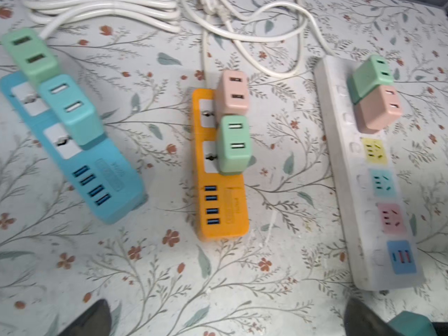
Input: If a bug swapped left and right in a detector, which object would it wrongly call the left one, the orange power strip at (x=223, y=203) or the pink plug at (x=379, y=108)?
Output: the pink plug
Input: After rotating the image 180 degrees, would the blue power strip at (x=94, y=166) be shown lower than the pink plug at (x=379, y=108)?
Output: no
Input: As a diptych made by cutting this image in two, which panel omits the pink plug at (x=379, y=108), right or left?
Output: left
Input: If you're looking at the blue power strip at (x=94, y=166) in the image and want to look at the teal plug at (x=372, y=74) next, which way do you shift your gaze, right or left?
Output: right
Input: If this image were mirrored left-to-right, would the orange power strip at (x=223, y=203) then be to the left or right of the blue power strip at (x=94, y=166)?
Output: left
